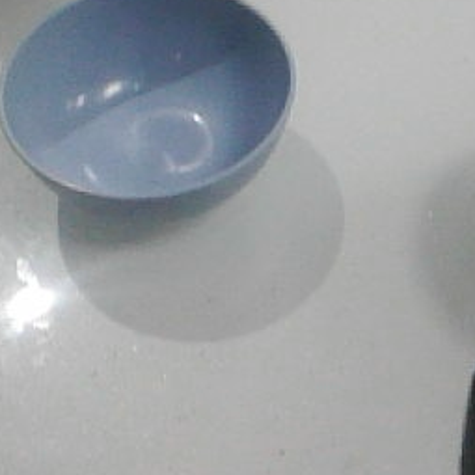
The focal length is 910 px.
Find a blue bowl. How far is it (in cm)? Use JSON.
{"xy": [148, 92], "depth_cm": 46.8}
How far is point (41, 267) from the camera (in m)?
0.422
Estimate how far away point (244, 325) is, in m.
0.400
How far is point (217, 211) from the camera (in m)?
0.436
